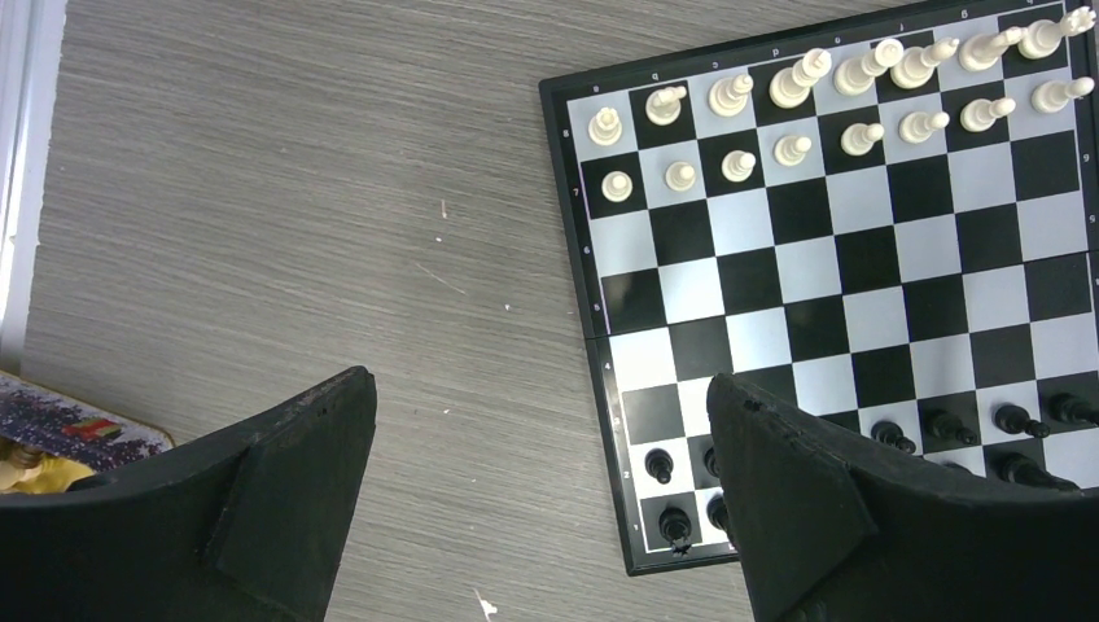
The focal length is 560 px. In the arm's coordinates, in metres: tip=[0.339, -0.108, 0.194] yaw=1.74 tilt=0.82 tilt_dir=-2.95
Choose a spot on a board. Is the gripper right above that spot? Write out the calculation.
Board: pixel (875, 281)
Spot straight below the gripper: (552, 329)
Error right in the picture ~ 0.173 m
Error up in the picture ~ 0.028 m
Picture right, in the arm's axes = (cos(yaw), sin(yaw)) = (cos(1.74), sin(1.74)) = (-0.168, 0.986)
Picture up, in the arm's axes = (-sin(yaw), cos(yaw)) = (-0.986, -0.168)
Move = error right * picture right + error up * picture up = 0.173 * (-0.168, 0.986) + 0.028 * (-0.986, -0.168) = (-0.057, 0.166) m
New position = tip + move = (0.339, -0.108) + (-0.057, 0.166) = (0.282, 0.058) m
Distance to move = sqrt((-0.057)**2 + 0.166**2) = 0.176 m
Lined up (within 0.02 m)? 0.176 >= 0.02, so no
